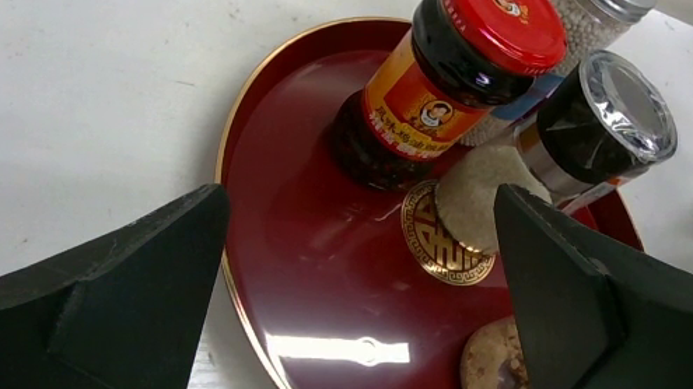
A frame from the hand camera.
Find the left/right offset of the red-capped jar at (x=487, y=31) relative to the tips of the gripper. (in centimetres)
Right 5.1cm.

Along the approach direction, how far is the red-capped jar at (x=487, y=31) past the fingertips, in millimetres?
95mm.

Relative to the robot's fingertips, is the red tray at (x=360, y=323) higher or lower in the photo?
Lower.

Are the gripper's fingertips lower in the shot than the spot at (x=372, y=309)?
No.

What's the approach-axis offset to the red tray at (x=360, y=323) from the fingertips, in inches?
0.8in.

